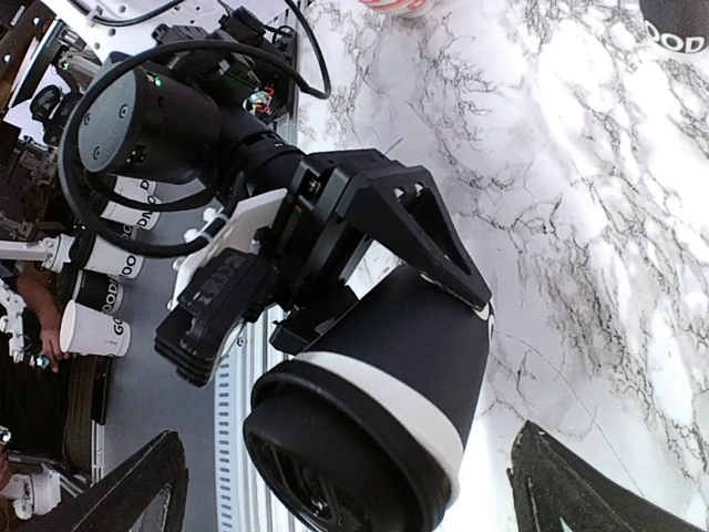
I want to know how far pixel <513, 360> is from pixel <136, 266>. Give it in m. 0.618
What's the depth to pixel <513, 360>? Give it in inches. 9.2
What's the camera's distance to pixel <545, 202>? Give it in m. 0.250
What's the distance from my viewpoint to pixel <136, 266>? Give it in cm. 61.3
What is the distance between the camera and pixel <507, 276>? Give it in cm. 25.3
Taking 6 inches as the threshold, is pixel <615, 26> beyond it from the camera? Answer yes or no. Yes
